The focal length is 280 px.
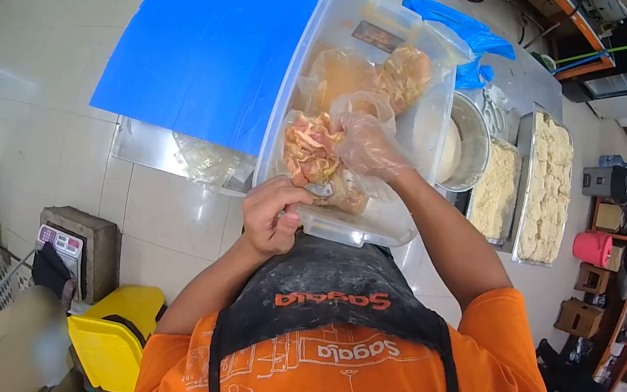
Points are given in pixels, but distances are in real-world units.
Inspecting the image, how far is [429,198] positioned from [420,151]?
0.16 metres

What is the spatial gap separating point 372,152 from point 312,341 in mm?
261

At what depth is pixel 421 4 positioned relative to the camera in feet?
2.01

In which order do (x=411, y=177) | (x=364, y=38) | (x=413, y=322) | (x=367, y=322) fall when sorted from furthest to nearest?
(x=364, y=38), (x=411, y=177), (x=413, y=322), (x=367, y=322)

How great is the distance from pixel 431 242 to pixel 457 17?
2.204 feet

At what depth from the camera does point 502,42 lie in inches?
21.48

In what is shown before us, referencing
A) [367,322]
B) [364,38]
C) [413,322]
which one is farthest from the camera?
[364,38]

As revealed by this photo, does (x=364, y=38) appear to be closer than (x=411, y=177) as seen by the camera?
No

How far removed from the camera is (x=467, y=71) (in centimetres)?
66.3

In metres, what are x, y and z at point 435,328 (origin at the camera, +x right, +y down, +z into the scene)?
(0.121, 0.133, 0.237)

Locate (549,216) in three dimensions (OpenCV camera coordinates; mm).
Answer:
(775, 74, 676)

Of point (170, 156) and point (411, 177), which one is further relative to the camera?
point (170, 156)

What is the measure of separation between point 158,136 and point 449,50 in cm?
62.7

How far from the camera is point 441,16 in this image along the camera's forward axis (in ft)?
1.99

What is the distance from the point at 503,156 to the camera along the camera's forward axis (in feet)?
2.31

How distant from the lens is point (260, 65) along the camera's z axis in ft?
1.68

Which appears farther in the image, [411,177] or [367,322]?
[411,177]

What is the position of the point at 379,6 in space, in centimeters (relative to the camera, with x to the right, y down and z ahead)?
(11.7, -33.7, 40.5)

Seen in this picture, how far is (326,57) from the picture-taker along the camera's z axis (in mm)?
561

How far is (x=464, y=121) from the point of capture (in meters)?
0.63

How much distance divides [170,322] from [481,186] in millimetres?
792

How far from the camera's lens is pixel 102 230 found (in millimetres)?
1071

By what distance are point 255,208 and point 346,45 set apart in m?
0.45
